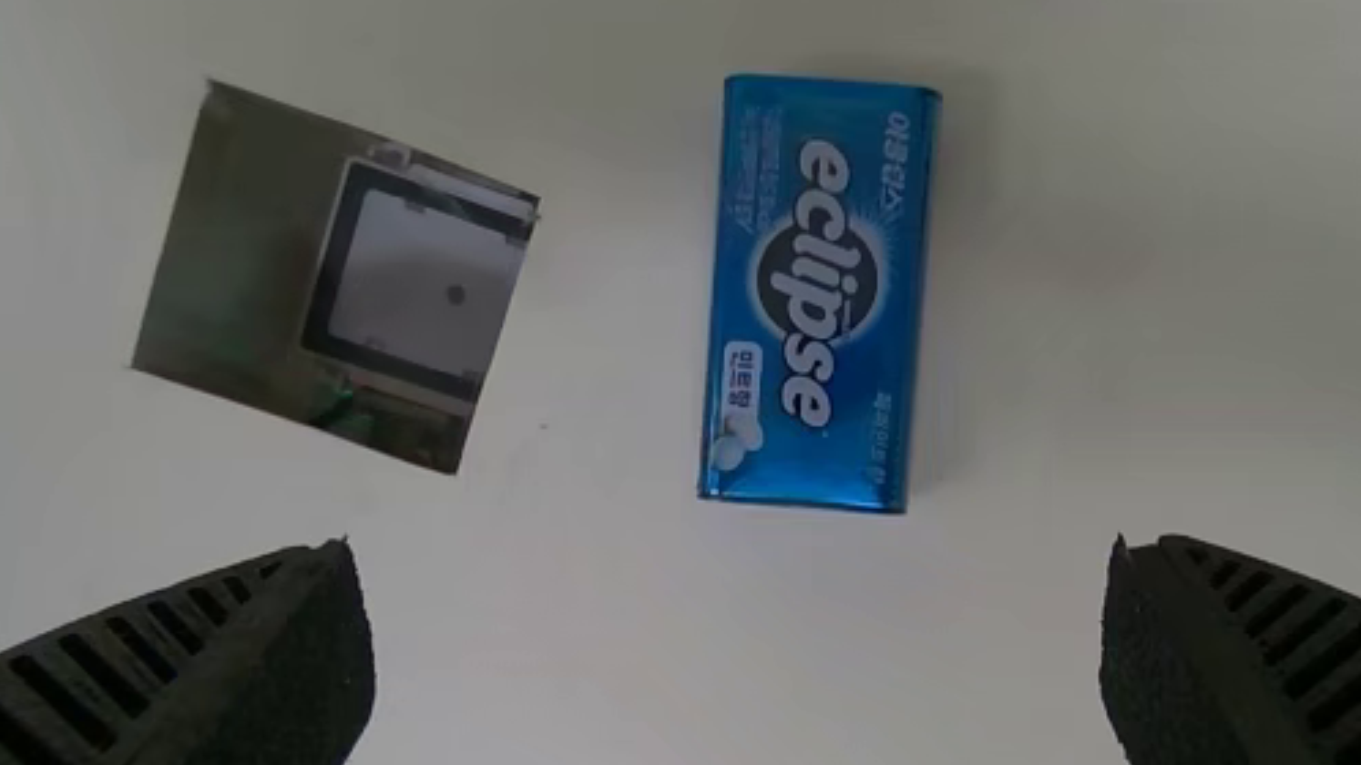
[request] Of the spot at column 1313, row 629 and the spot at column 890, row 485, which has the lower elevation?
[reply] the spot at column 890, row 485
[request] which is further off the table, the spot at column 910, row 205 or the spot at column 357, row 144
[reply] the spot at column 910, row 205
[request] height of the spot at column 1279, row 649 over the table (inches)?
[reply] 5.1 in
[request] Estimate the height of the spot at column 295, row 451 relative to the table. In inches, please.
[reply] 0.0 in
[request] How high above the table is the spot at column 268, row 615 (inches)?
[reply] 5.0 in
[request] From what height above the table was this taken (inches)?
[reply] 8.7 in
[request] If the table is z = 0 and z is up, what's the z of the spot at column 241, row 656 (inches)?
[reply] 5.2 in
